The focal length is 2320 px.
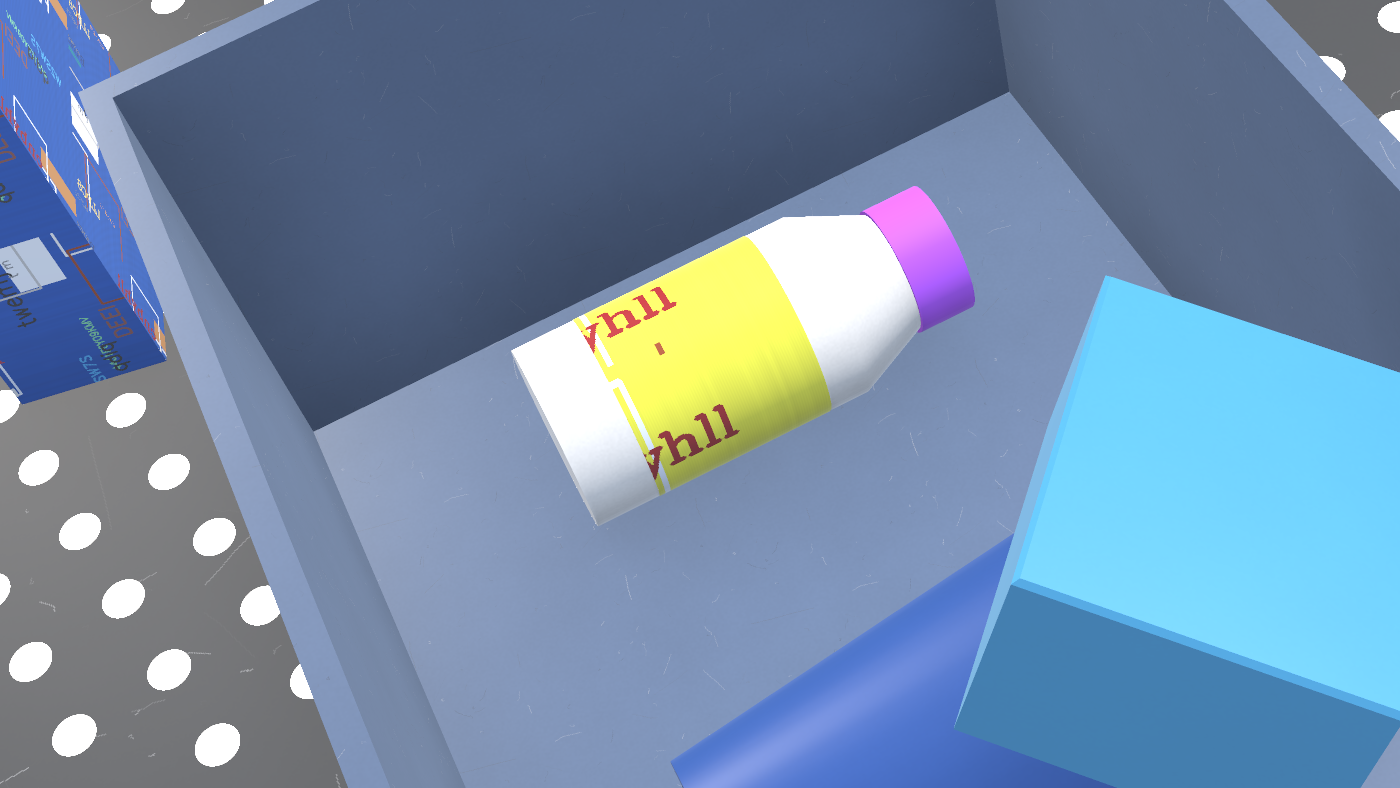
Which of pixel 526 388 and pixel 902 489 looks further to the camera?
pixel 526 388

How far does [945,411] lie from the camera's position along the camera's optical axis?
517 millimetres

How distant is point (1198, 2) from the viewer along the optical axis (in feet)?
1.393

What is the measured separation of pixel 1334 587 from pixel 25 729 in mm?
309

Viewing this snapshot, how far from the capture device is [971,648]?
401 millimetres

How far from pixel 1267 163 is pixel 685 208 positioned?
0.163m

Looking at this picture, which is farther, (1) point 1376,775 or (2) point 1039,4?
(2) point 1039,4

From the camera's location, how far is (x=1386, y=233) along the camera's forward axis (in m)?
0.393

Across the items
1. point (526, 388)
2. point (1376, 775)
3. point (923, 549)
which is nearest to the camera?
point (1376, 775)

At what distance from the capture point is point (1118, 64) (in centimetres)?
48.3

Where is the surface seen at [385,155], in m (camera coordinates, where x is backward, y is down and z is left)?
(-0.501, -0.051, 0.068)

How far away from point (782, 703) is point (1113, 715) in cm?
8.1

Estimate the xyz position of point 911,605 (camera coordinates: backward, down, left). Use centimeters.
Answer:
(-42.1, 3.8, -3.8)

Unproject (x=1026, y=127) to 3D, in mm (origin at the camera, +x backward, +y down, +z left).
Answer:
(-561, -64, -79)

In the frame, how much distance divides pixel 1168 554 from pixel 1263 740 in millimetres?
30

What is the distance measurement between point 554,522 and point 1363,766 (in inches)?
8.93

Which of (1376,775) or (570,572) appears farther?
(570,572)

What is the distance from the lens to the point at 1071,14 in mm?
496

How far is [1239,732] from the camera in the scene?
34.1cm

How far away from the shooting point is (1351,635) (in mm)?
336

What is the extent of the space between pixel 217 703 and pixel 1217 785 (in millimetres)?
249

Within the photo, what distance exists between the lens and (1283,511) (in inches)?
13.81

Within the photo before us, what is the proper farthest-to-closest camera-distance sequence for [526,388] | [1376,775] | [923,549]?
[526,388] → [923,549] → [1376,775]
